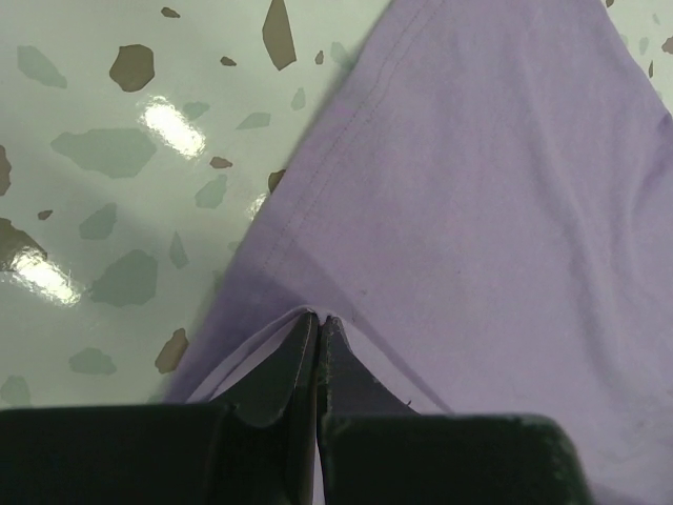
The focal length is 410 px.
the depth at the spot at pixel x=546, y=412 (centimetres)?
27.5 cm.
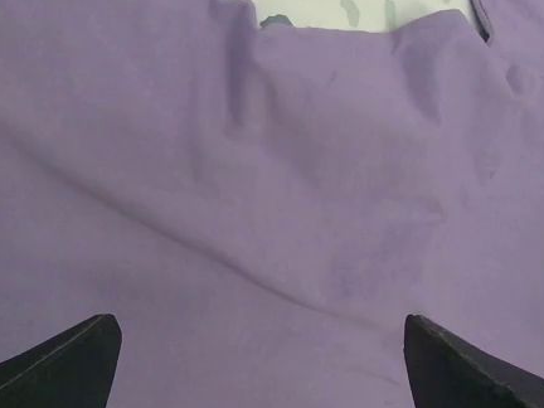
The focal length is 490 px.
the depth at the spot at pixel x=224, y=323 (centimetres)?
26.3 cm.
